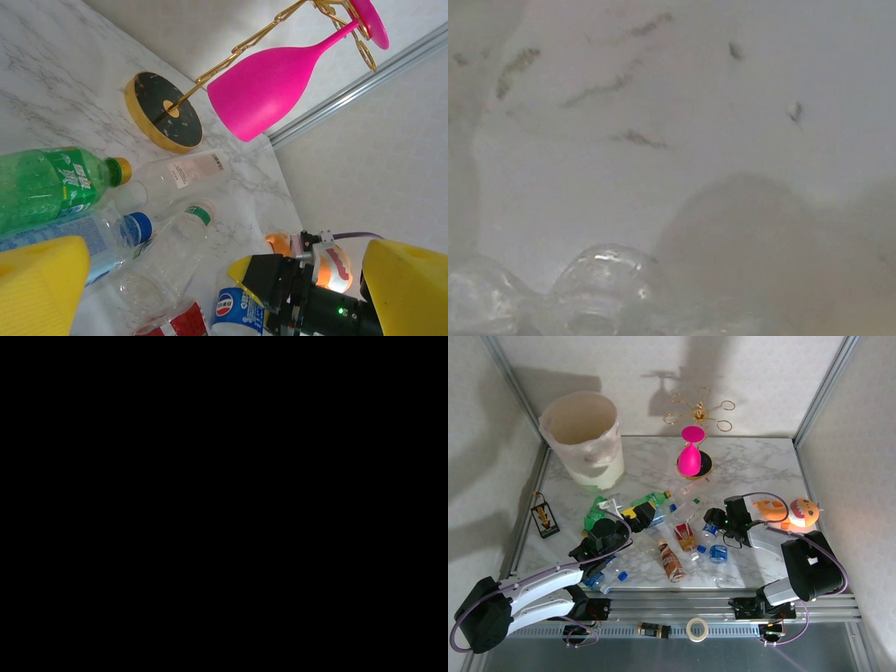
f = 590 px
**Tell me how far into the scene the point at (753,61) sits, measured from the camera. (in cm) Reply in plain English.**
It's about 10.4 centimeters away.

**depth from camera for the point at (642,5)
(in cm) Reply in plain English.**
The point at (642,5) sits about 11.2 centimeters away.

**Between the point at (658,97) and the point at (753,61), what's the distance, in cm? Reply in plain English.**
~1.8 centimeters

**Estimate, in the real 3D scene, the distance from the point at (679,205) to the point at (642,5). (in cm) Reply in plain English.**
The distance is about 3.8 centimeters.

